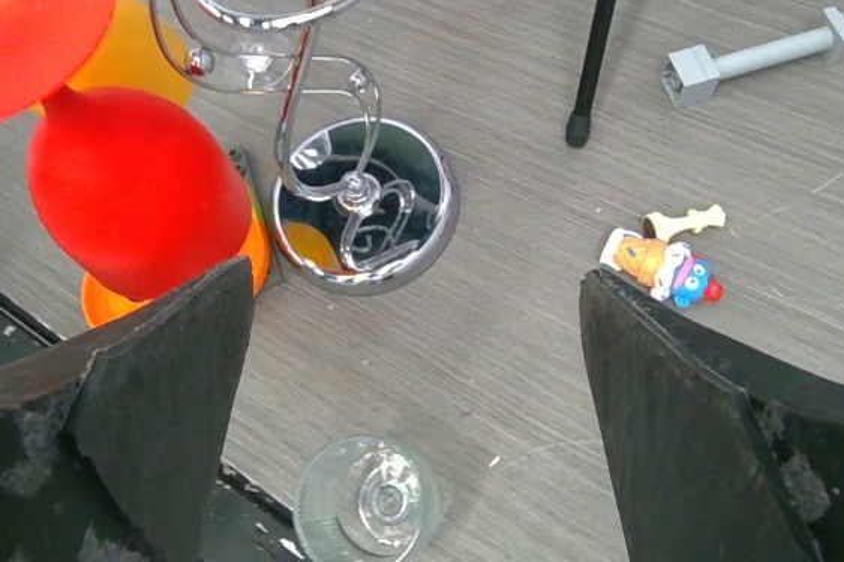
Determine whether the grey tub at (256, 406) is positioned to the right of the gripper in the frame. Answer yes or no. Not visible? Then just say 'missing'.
missing
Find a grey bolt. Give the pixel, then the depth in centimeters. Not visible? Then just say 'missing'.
(759, 57), 49 centimeters
